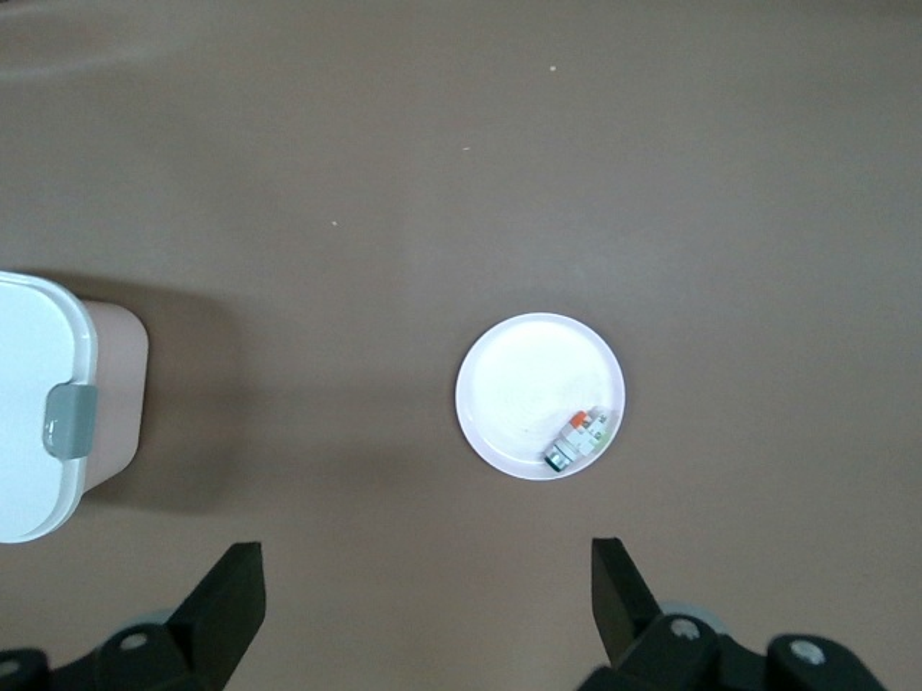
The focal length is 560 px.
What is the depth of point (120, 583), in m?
0.644
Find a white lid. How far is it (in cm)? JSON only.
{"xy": [46, 327], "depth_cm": 47.3}
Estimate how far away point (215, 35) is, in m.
0.609
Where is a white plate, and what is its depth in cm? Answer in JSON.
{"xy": [539, 367], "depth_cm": 61.8}
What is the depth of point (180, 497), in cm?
63.7
